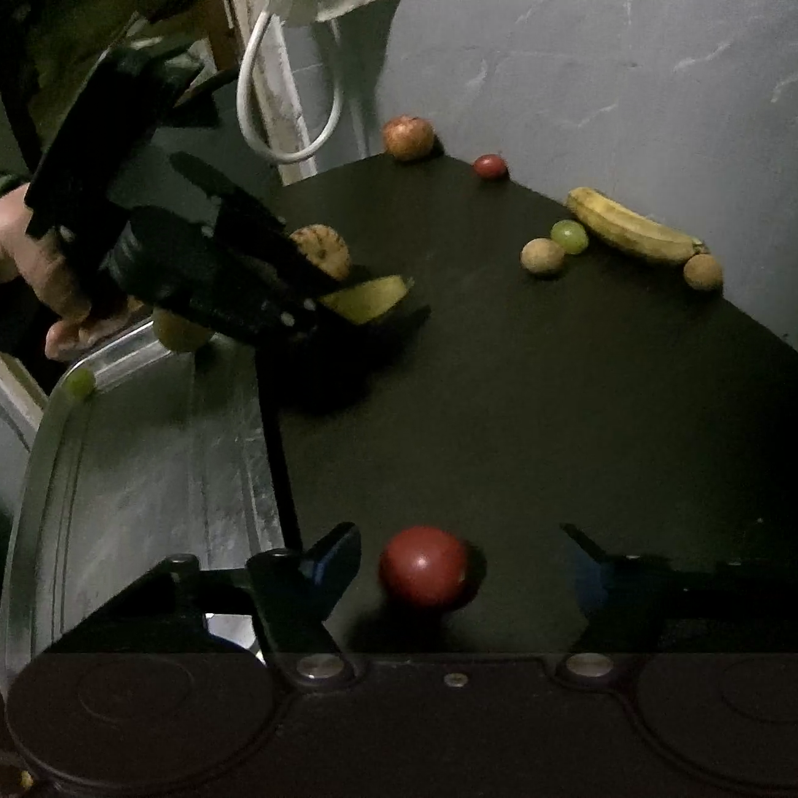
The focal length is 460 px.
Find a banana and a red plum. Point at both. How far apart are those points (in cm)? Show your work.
Banana: at (371, 298), depth ≈ 25.0 cm
Red plum: at (423, 564), depth ≈ 15.7 cm
Gap across the image ≈ 12.5 cm
Depth gap = 25.0 - 15.7 = 9.3 cm
Distance = √(gap across the image² + depth gap²) = √(12.5² + 9.3²) = 15.6 cm
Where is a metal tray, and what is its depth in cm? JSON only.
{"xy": [138, 466], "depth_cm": 23.5}
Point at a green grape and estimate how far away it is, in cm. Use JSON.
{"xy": [80, 381], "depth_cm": 27.7}
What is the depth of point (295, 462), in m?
0.23
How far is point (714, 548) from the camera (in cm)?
17.2
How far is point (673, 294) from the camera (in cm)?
28.3
